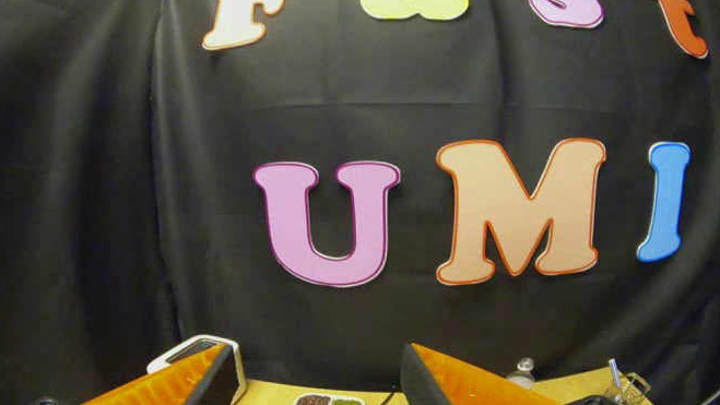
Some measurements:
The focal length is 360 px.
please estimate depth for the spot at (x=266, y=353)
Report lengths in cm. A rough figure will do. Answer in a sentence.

Along the camera's viewing axis, the spot at (x=266, y=353) is 77 cm out.

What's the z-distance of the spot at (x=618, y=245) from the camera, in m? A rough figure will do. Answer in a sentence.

In camera coordinates, the spot at (x=618, y=245) has a depth of 0.59 m.

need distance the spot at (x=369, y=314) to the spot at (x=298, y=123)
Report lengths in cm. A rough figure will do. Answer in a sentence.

Measured point to point, the spot at (x=369, y=314) and the spot at (x=298, y=123) are 48 cm apart.

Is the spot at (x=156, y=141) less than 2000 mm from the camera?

Yes

